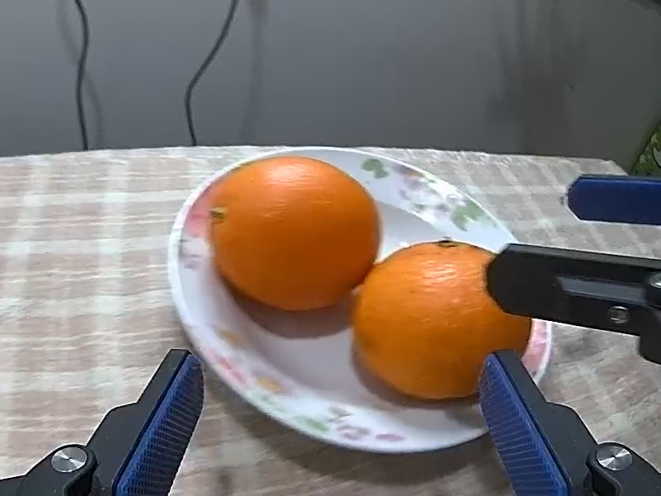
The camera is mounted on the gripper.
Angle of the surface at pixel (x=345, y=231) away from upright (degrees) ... 39°
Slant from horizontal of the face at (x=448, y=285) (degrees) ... 19°
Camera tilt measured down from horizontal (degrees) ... 42°
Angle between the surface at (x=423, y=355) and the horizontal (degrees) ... 68°
